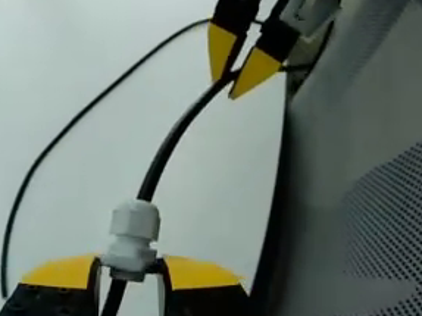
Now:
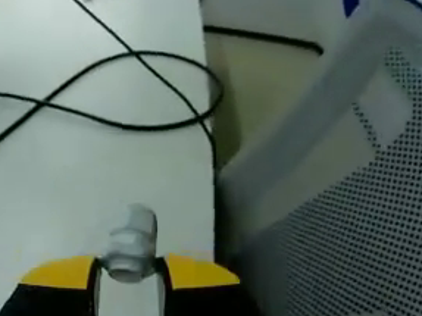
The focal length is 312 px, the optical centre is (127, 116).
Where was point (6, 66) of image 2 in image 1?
[112, 25]
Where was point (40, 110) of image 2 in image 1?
[142, 60]
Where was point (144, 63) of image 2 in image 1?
hidden
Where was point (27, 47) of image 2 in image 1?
[128, 7]
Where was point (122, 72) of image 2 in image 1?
hidden
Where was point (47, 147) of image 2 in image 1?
[149, 89]
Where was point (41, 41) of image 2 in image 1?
[140, 0]
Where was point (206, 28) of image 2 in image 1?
out of view
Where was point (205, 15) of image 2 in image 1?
out of view
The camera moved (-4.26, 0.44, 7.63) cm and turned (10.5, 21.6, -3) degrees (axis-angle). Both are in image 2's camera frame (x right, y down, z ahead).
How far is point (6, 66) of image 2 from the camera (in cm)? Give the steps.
Match in image 1: (112, 25)
Lens distortion: too large to triangulate
Estimated depth ≈ 45.9 cm
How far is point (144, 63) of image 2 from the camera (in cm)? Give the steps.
Match in image 1: hidden, so can't triangulate
Estimated depth ≈ 46.6 cm
